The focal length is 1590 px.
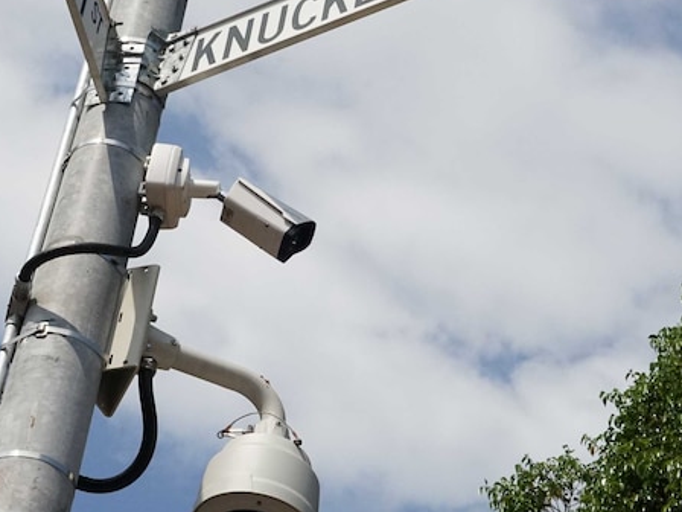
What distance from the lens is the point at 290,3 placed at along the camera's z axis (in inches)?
168

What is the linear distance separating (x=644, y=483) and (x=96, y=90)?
12.1 meters

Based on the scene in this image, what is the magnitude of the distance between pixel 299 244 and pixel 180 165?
428mm

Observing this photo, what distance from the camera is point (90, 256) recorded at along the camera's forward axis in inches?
144

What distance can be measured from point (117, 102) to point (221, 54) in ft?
1.02

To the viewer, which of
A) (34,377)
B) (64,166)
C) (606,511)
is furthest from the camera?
(606,511)

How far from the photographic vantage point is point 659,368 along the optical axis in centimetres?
1624

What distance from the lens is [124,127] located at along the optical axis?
3957 mm

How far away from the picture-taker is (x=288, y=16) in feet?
13.9

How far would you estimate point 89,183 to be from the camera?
381cm

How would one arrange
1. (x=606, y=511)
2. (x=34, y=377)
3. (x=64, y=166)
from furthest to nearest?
(x=606, y=511) > (x=64, y=166) > (x=34, y=377)

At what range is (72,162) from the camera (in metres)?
3.92

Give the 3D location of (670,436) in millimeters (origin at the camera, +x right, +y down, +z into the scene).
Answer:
(3150, 1725, 15431)

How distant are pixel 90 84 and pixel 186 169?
0.43 m

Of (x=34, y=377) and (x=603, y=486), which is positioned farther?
(x=603, y=486)

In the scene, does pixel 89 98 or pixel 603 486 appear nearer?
pixel 89 98

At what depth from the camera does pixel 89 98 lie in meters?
4.08

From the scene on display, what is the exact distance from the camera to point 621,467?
15.5 meters

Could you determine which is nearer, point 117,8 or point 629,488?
point 117,8

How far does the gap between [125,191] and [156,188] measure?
9cm

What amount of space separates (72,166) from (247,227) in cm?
50

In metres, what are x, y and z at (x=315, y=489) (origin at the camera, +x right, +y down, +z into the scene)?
(-0.06, 0.56, 3.86)

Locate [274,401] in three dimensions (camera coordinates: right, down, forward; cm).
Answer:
(-17, 37, 402)
